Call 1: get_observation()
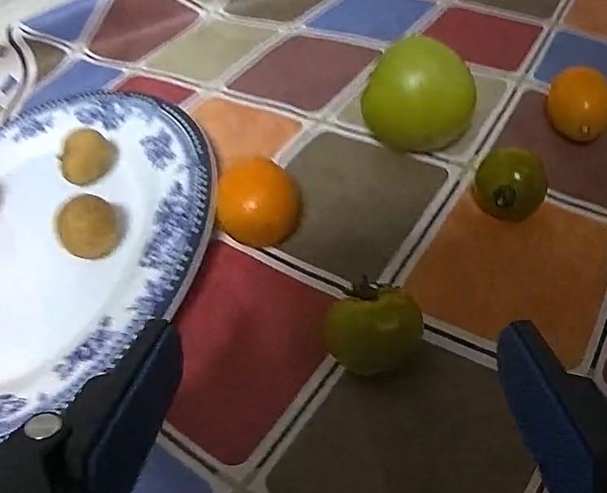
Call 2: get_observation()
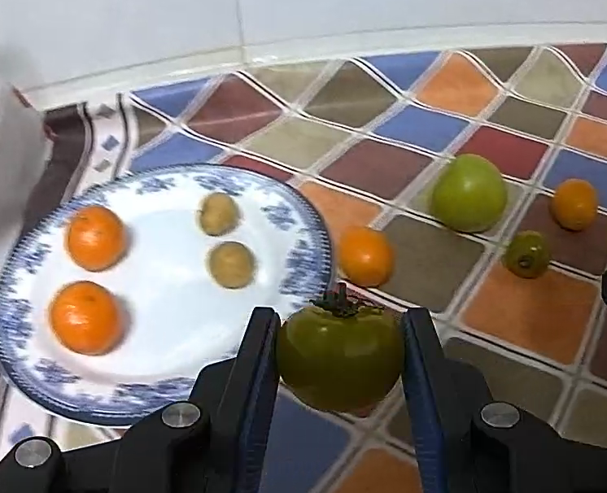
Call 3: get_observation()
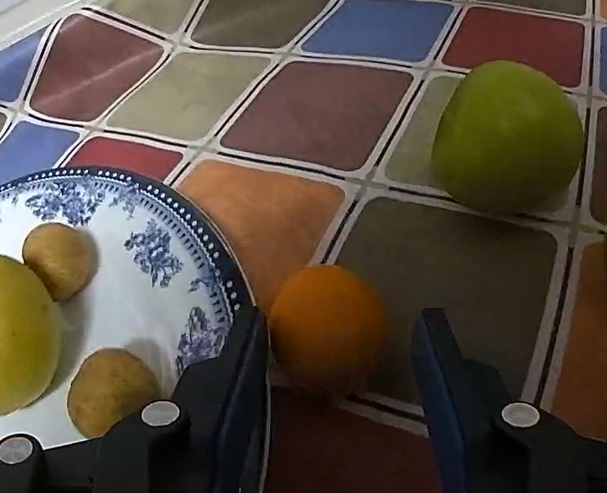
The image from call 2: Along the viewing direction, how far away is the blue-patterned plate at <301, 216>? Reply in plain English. Maybe 322 mm.
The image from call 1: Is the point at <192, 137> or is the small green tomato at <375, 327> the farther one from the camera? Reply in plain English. The point at <192, 137> is further.
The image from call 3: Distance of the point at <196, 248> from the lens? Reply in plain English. Depth: 162 mm.
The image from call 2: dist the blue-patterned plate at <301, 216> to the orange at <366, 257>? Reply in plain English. 64 mm
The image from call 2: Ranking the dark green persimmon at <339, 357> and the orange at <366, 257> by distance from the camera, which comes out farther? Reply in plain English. The farther one is the orange.
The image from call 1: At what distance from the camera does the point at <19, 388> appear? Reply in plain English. Around 163 mm.
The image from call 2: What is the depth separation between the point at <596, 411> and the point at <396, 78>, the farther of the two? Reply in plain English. The gap is 245 mm.
